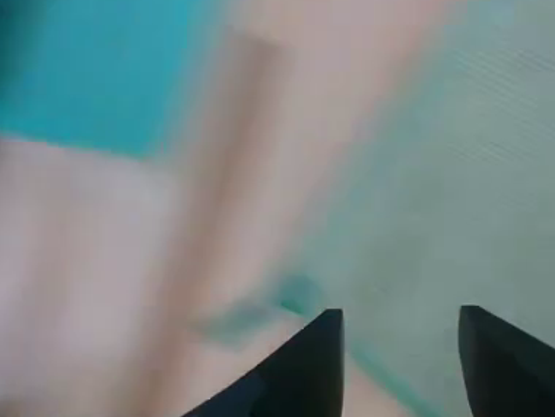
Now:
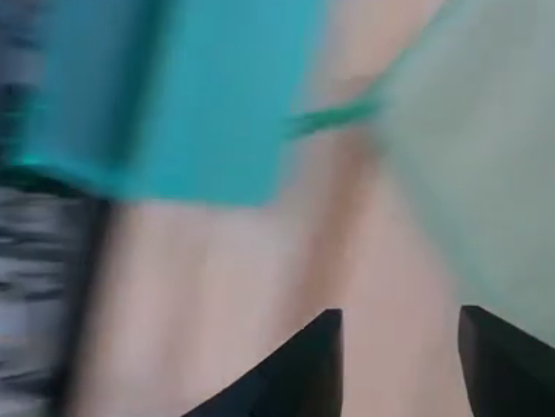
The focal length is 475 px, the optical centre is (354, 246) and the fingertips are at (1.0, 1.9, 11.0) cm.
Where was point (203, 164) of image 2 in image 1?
[83, 100]
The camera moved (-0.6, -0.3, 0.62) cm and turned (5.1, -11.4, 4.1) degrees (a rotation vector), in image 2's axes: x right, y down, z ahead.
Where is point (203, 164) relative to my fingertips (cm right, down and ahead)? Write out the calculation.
Match in image 1: (83, 100)
Lens distortion: small
With the camera's turn undone = (83, 100) rotated by (-5.1, 11.4, -4.1) degrees = (194, 170)
Shift in x = 194 − 203 = -9 px, too small to triangulate
Depth by eye ≈ 20.1 cm
Right of the camera = (x − centre x) × depth / focal length = (203 − 354) × 20.1 / 475 = -6.4 cm
Down from the camera = (y − centre y) × depth / focal length = (164 − 246) × 20.1 / 475 = -3.5 cm
From the fingertips = (right, down, depth) − fingertips = (-6.4, -3.5, 20.1) − (1.0, 1.9, 11.0) = (-7.4, -5.4, 9.1) cm
Between the fingers? no
